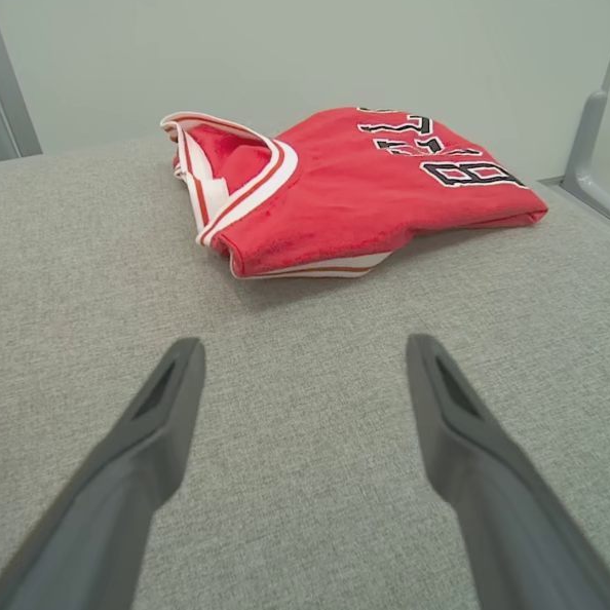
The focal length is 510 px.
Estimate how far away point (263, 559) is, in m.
0.18
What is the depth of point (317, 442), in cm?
20.8
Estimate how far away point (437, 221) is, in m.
0.29
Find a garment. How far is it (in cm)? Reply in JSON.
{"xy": [315, 198], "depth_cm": 27.6}
